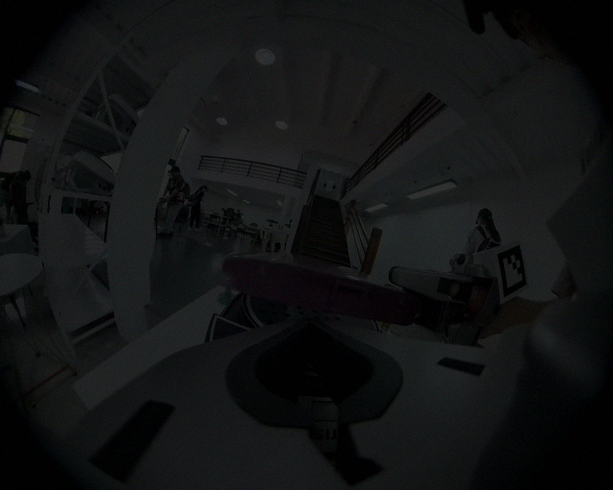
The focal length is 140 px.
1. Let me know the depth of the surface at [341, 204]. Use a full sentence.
Measured from the camera, the surface at [341, 204] is 5.89 metres away.
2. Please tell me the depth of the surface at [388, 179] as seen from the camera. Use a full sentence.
Judging by eye, the surface at [388, 179] is 2.63 metres from the camera.
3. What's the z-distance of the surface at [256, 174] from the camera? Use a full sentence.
The depth of the surface at [256, 174] is 6.10 metres.
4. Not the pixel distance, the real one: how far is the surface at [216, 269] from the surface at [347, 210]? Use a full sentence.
A straight line from the surface at [216, 269] to the surface at [347, 210] would be 4.31 metres long.
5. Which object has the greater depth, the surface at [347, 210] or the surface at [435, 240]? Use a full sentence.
Between the surface at [435, 240] and the surface at [347, 210], the one that lies farther from the camera is the surface at [347, 210].
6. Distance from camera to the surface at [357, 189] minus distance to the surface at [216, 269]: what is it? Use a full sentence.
The surface at [357, 189] sits deeper in the scene than the surface at [216, 269], by 2.12 metres.
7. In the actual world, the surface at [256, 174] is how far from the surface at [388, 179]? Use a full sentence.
The estimated distance from the surface at [388, 179] to the surface at [256, 174] is 5.66 metres.
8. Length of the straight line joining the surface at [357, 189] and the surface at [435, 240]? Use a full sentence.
The distance separating the surface at [357, 189] and the surface at [435, 240] is roughly 2.71 metres.
